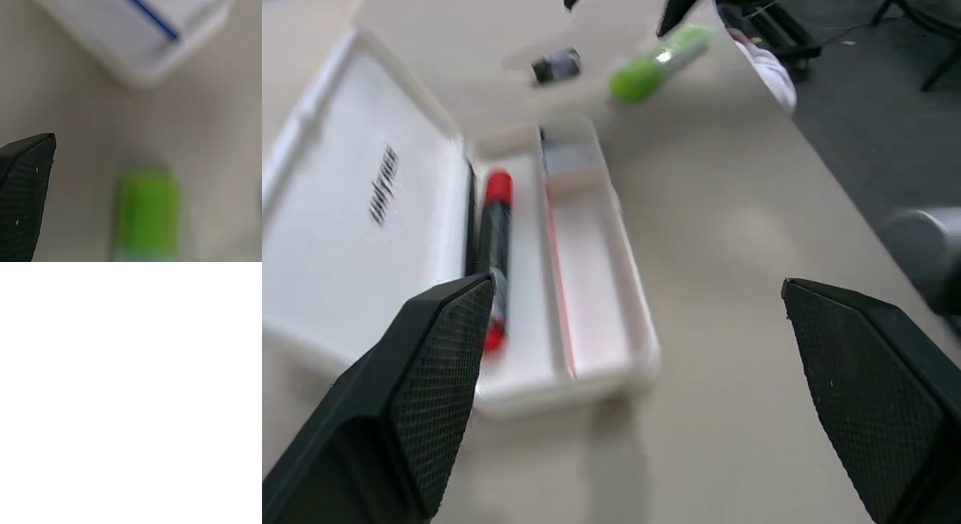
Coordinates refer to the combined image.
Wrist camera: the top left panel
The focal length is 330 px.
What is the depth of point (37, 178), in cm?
8.5
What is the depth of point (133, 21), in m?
0.189
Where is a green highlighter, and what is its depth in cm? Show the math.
Location: (147, 236)
Endpoints: (115, 239), (179, 243)
Span in the image = sqrt((179 - 115)^2 + (243 - 239)^2) = 64 px
True span ≈ 2.9 cm
Distance = focal length * true span / span in the image = 330 * 2.9 / 64 = 15.0 cm
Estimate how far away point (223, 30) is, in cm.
19.1
